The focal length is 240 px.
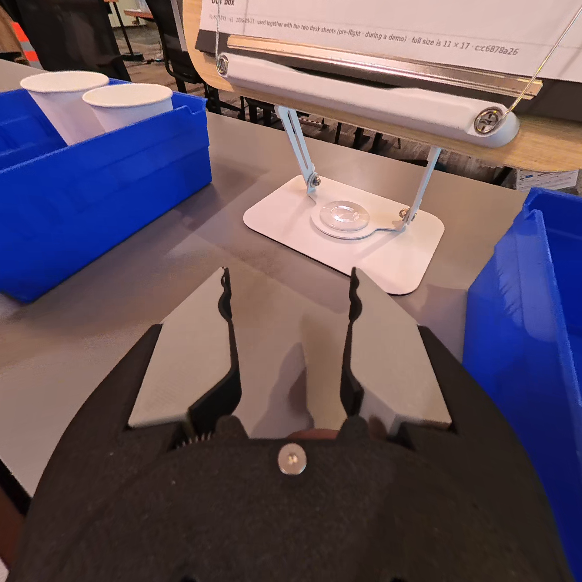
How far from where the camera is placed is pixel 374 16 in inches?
5.76

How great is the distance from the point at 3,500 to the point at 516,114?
1.179 feet

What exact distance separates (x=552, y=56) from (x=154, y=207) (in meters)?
0.345

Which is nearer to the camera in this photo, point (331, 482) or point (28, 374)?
point (331, 482)

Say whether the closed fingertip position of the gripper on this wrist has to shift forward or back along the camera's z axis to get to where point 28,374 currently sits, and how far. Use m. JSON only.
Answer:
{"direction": "forward", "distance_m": 0.033}

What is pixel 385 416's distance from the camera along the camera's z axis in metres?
0.063

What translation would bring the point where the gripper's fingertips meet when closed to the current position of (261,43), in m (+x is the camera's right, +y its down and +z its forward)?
(-0.022, -0.172, 0.032)

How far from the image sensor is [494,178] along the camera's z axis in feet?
6.641

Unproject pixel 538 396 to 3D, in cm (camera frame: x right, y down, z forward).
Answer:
(10.3, 4.4, 10.2)

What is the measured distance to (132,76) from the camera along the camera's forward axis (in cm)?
376.2

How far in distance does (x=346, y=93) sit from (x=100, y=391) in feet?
0.634

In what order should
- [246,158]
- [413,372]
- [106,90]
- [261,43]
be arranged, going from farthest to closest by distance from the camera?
[246,158] > [106,90] > [261,43] > [413,372]

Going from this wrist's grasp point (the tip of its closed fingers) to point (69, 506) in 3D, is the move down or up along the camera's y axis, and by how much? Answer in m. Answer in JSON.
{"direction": "down", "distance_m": 0.055}

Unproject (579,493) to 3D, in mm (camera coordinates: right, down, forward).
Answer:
(84, 59, 71)

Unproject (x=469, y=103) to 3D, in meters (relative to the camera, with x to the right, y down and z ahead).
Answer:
(0.092, -0.097, 0.126)

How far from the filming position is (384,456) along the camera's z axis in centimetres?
5.0

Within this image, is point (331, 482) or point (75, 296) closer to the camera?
point (331, 482)

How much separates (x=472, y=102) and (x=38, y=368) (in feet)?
1.098

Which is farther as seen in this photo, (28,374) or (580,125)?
(28,374)

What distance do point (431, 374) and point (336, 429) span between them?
0.394ft

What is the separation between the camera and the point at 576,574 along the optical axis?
6.6 cm

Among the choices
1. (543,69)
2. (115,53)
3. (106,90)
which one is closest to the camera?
(543,69)

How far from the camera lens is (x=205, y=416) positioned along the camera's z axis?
0.065 meters

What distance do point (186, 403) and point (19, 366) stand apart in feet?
0.735

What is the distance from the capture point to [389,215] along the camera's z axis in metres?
0.321

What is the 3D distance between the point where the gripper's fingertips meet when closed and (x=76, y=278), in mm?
237

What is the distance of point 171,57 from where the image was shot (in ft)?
7.352
